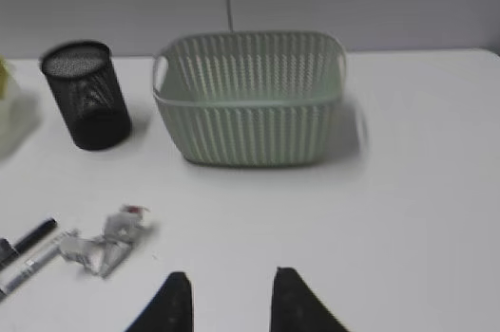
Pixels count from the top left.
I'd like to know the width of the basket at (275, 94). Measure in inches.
7.3 in
